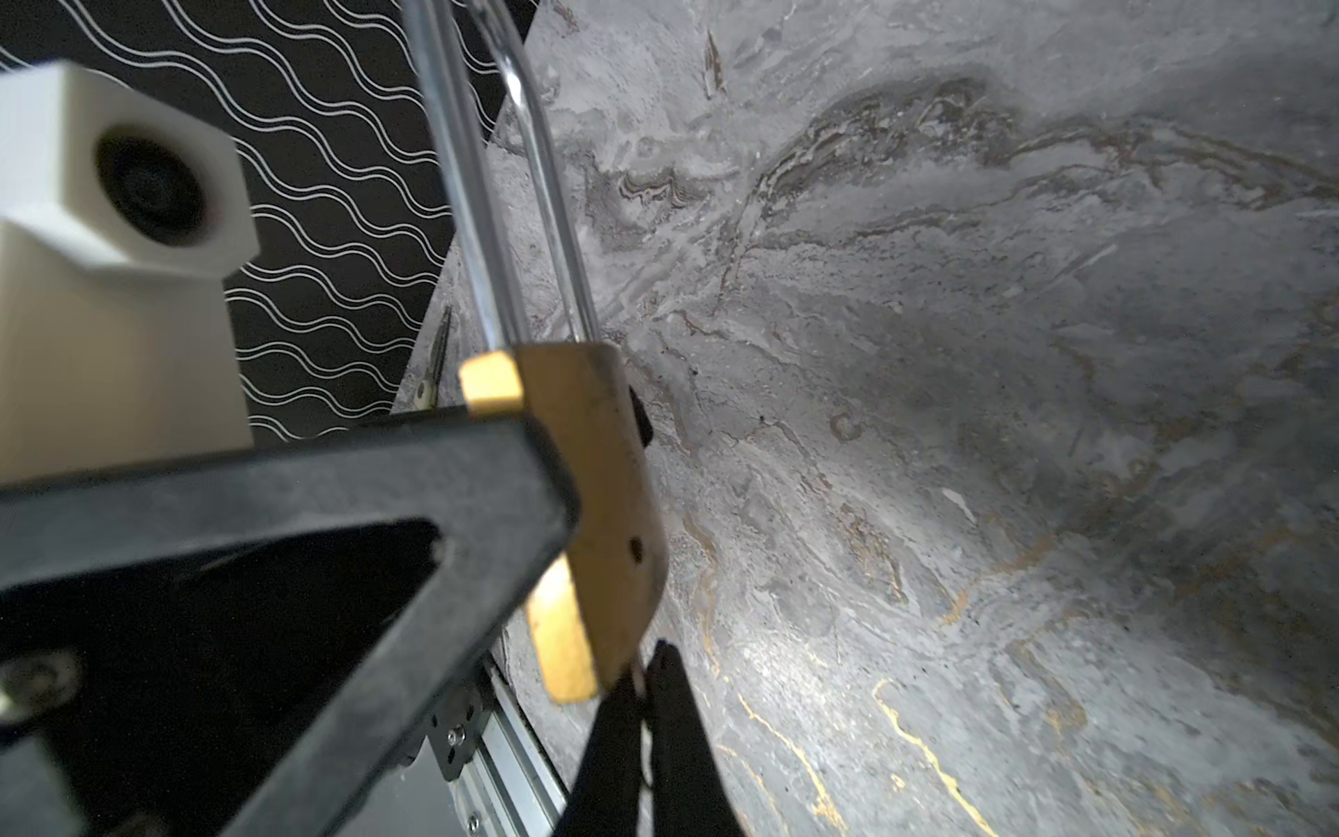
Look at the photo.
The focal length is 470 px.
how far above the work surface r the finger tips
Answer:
13.6 cm
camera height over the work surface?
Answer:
21.6 cm
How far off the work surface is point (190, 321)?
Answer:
20.6 cm
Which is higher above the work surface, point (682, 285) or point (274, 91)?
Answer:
point (274, 91)
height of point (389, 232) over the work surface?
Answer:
4.0 cm
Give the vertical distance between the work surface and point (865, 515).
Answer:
0.0 cm
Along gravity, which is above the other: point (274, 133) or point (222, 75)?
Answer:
point (222, 75)
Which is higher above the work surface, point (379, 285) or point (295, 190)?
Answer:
point (295, 190)
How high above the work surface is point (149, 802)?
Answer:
20.3 cm
